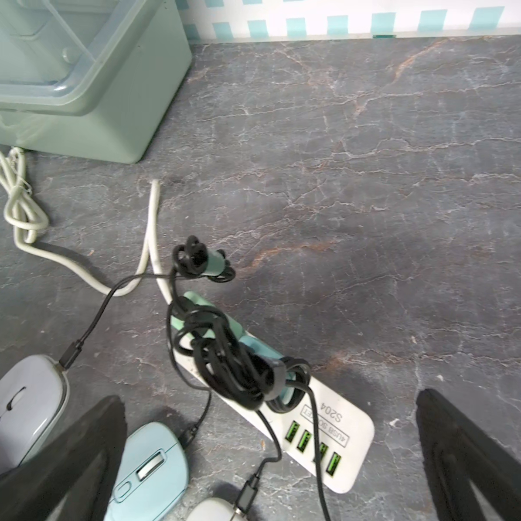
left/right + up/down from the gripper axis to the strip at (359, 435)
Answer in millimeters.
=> Right by 61 millimeters; down by 102 millimeters.
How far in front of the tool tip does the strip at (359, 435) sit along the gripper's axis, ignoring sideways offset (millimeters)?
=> 63 millimeters.
